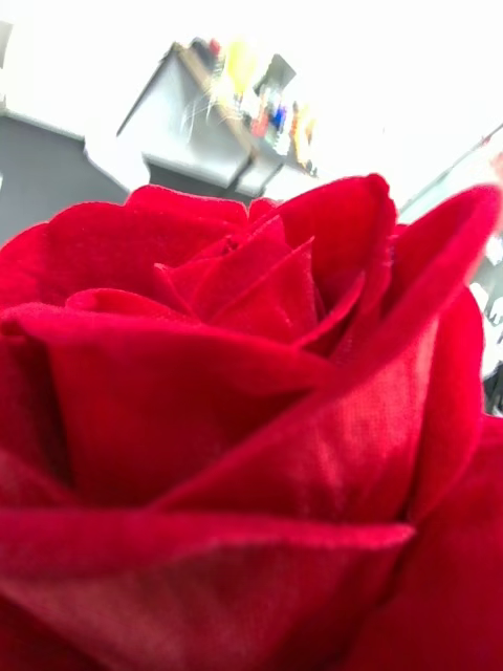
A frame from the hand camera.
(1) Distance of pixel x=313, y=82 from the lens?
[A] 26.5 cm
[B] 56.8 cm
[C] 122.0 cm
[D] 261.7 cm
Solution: D
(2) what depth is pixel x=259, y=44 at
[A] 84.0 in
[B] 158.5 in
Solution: A
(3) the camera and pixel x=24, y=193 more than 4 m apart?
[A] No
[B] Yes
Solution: A
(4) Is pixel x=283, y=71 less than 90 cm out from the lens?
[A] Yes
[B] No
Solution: B
